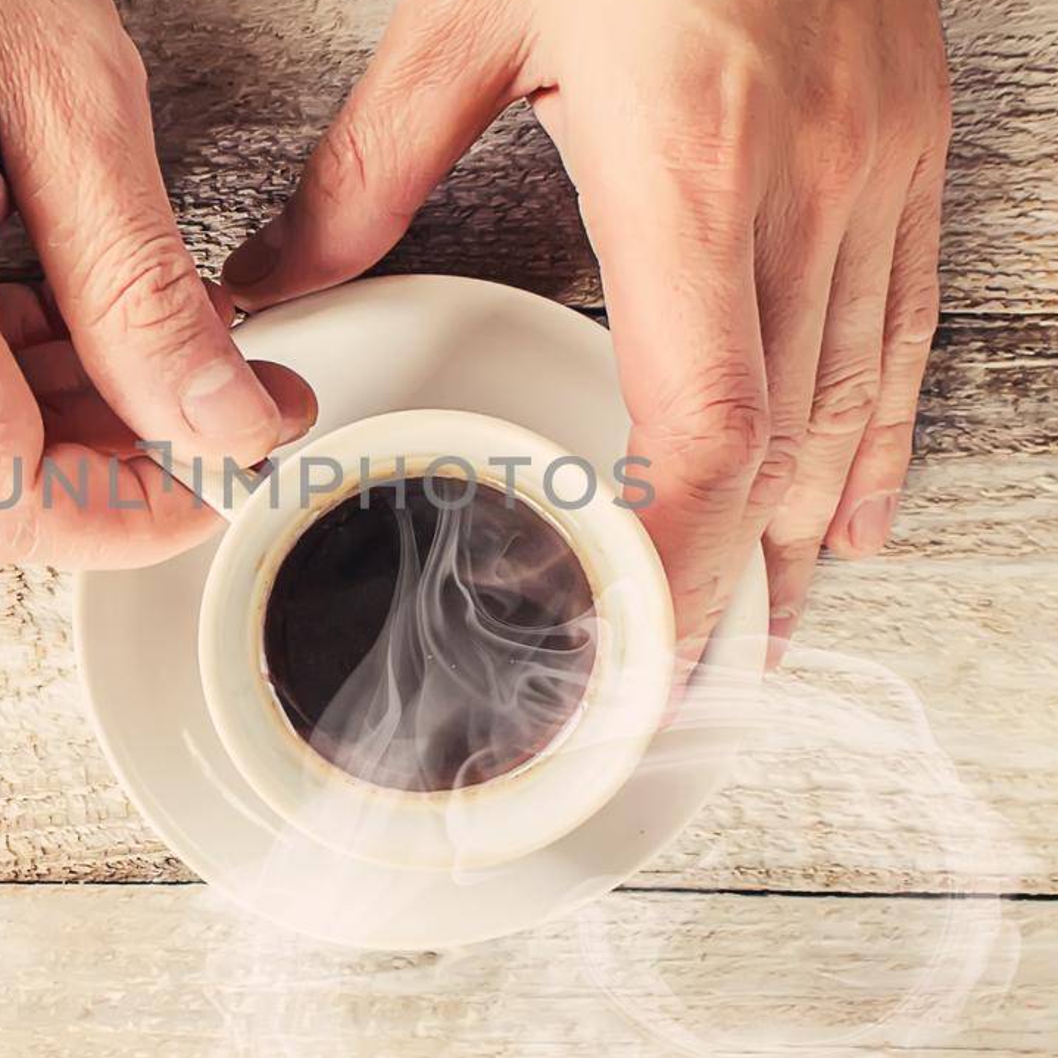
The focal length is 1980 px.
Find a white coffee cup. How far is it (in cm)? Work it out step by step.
Location: (499, 796)
Edge pixels: (208, 580), (664, 707)
Size in the image = sqrt((664 - 208)^2 + (707 - 580)^2) = 473 px
Real size ≈ 8.0 cm
Depth = focal length * real size / size in the image = 1980 * 8.0 / 473 = 33.5 cm
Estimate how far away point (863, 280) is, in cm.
36.2
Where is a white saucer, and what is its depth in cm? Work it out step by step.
Location: (161, 632)
Edge pixels: (311, 938), (495, 287)
Size in the image = sqrt((495 - 311)^2 + (938 - 287)^2) = 677 px
Real size ≈ 12.2 cm
Depth = focal length * real size / size in the image = 1980 * 12.2 / 677 = 35.7 cm
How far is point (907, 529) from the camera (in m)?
0.394
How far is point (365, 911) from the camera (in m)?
0.352
